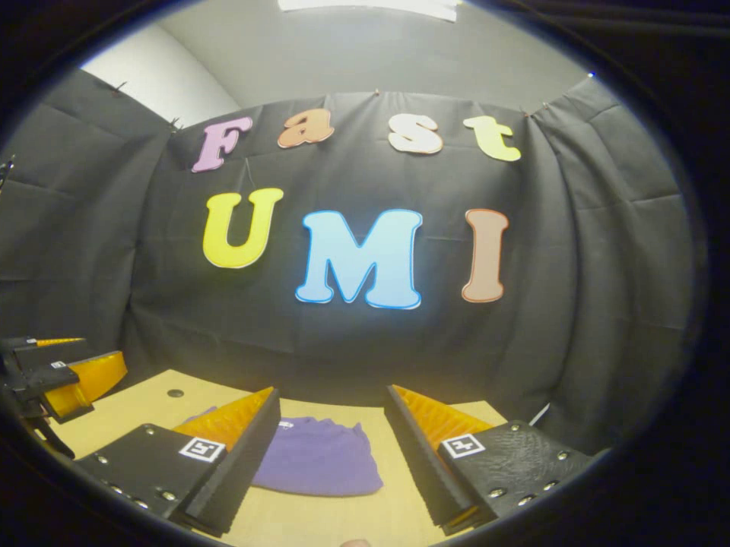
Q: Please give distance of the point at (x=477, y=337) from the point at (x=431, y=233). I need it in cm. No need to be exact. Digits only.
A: 36
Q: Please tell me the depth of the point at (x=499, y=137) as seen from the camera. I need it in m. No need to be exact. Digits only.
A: 0.71
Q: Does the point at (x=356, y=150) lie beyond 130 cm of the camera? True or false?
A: False
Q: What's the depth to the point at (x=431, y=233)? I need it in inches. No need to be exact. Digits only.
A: 26
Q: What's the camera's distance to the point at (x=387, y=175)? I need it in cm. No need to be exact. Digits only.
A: 71
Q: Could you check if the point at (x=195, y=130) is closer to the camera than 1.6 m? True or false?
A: True
